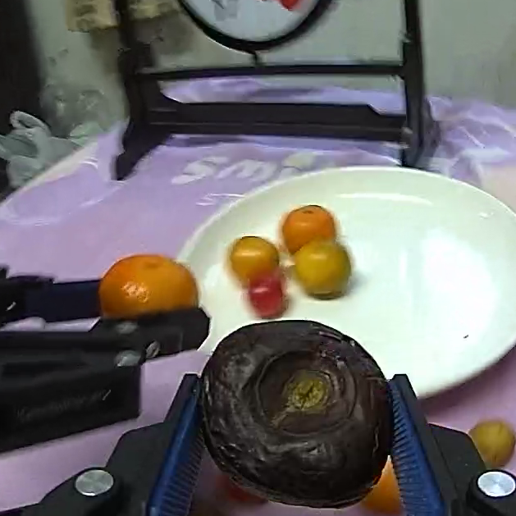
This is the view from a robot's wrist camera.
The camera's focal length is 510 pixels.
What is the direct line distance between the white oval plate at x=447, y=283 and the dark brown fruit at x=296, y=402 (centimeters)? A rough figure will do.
27 cm
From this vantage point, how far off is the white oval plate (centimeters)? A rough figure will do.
35 cm
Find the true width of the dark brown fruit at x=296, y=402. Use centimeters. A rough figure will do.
4 cm
